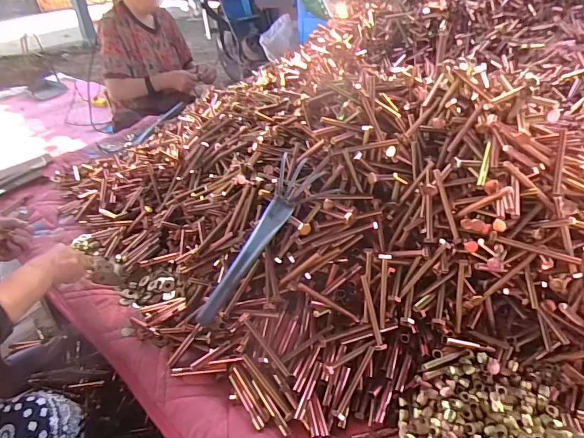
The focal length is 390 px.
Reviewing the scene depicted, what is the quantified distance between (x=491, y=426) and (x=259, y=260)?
0.37 meters

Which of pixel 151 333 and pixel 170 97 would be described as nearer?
pixel 151 333

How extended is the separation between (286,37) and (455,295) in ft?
6.49

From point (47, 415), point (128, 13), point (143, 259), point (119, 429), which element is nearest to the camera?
point (47, 415)

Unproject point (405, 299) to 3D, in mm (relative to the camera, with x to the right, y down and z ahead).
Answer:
(157, 112, 553)

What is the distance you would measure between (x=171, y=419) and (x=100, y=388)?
45.7 cm

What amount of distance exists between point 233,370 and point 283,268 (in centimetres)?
16.2

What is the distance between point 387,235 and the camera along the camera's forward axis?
60.7 cm

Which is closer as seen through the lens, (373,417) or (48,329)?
(373,417)

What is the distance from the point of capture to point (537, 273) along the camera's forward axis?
561 mm

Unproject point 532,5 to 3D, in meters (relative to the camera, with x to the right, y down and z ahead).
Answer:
(0.820, -0.733, 1.384)

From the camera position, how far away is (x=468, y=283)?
56.7 centimetres

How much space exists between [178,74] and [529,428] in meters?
1.53

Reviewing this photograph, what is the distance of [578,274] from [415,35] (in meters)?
1.09

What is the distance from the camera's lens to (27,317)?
44.20 inches

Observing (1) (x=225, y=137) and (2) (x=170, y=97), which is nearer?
(1) (x=225, y=137)

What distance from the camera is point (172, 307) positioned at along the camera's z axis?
25.51 inches

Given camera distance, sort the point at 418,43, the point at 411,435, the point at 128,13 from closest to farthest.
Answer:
the point at 411,435
the point at 418,43
the point at 128,13

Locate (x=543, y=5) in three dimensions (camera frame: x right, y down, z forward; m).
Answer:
(0.858, -0.730, 1.384)

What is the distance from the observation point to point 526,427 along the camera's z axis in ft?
1.53

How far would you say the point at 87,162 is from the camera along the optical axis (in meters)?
1.14

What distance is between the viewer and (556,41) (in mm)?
1206

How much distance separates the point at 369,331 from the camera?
56.2 cm
